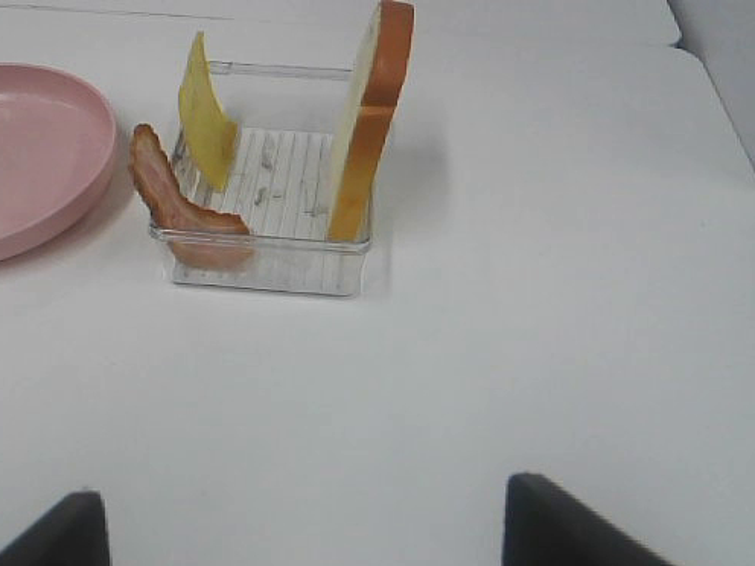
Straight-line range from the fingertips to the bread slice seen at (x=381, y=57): 34.6 centimeters.
